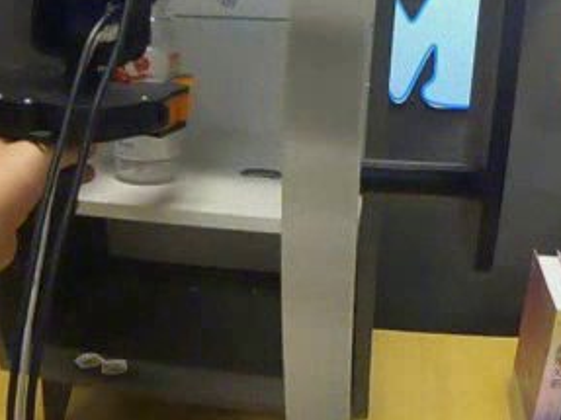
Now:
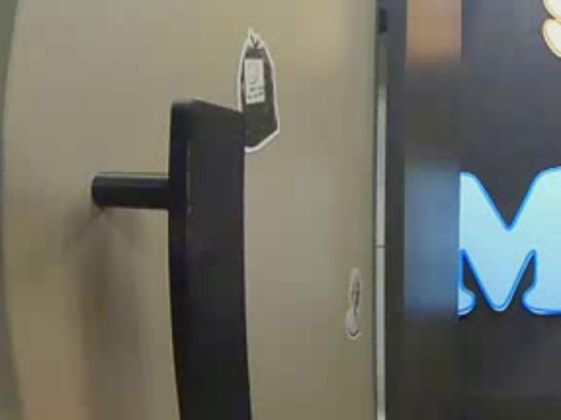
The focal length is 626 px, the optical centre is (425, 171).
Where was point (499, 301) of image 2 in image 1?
[400, 93]
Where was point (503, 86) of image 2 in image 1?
out of view
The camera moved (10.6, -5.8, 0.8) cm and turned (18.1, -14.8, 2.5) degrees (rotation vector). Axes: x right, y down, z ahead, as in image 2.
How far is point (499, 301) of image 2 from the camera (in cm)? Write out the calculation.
In image 1: (400, 93)
Lens distortion: too large to triangulate
Depth ≈ 102.3 cm
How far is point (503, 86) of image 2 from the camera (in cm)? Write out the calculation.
In image 1: out of view, so can't triangulate
Depth ≈ 113.3 cm
